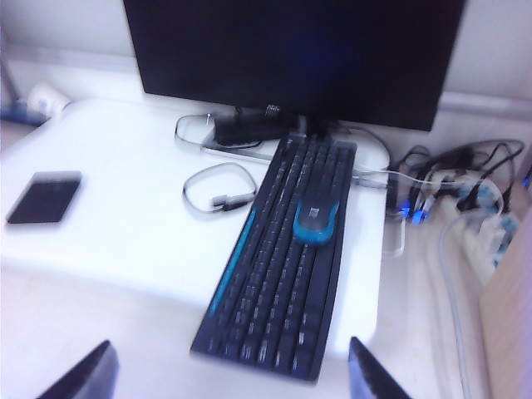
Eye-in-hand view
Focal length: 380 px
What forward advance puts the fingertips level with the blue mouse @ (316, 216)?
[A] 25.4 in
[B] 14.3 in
B
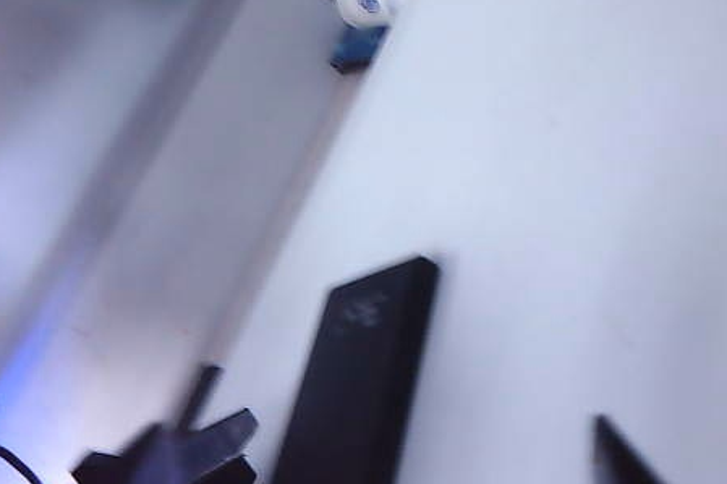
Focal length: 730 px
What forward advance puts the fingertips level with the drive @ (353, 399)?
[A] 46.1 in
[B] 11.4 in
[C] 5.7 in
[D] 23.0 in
C
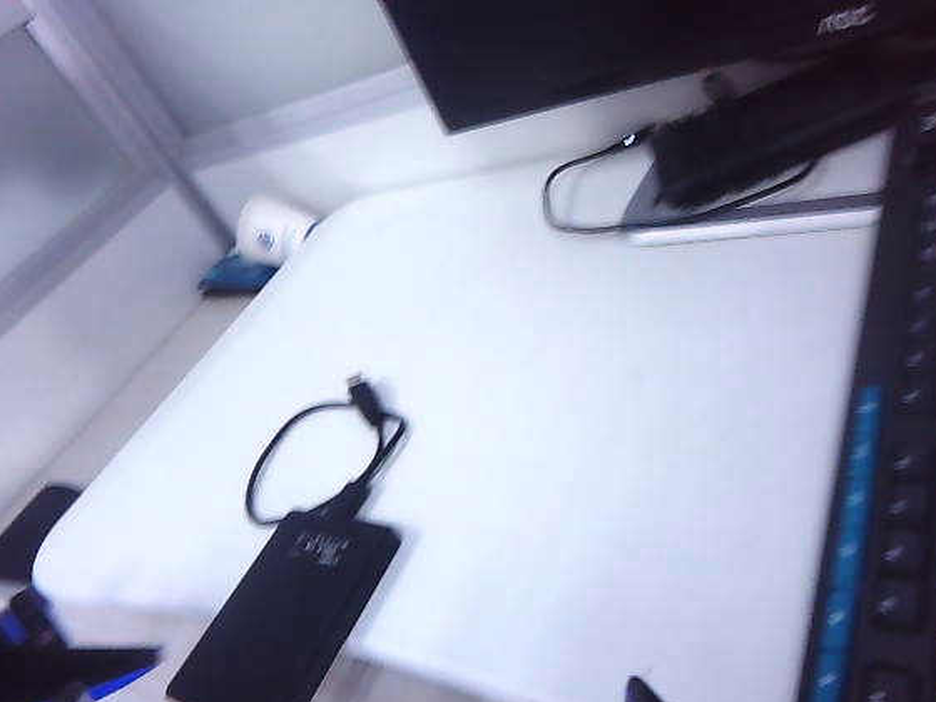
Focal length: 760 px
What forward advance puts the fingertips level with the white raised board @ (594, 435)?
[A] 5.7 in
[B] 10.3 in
B
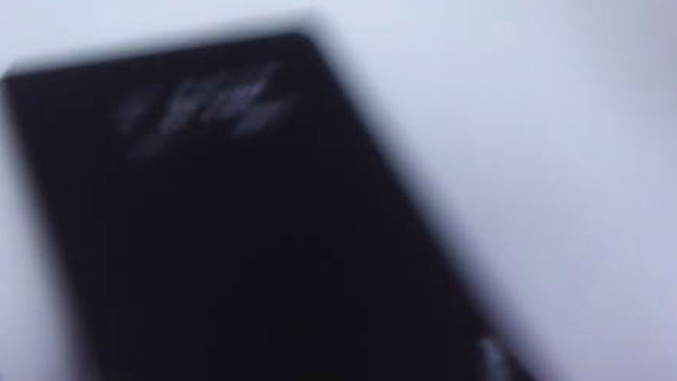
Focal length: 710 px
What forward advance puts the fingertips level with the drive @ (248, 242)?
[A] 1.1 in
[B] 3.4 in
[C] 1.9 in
C
